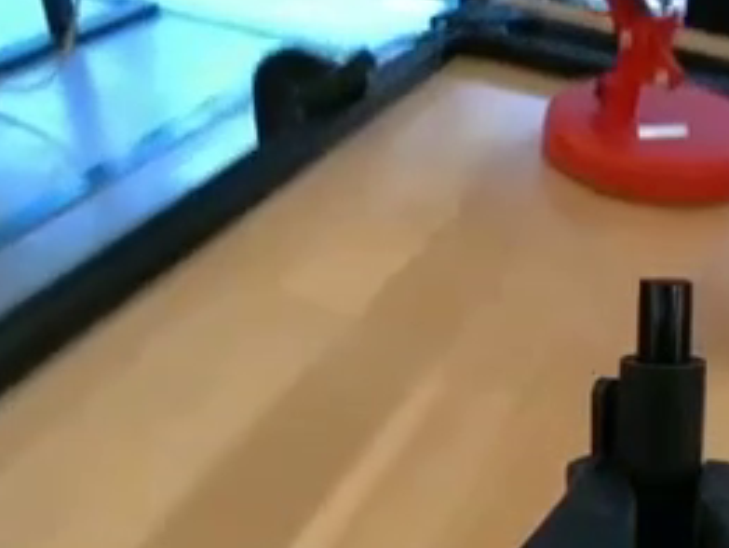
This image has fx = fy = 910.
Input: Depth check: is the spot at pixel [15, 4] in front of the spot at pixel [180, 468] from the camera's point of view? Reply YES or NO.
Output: NO
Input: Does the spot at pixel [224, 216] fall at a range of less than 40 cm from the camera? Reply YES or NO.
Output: NO
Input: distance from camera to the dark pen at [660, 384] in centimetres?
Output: Its depth is about 9.6 cm.
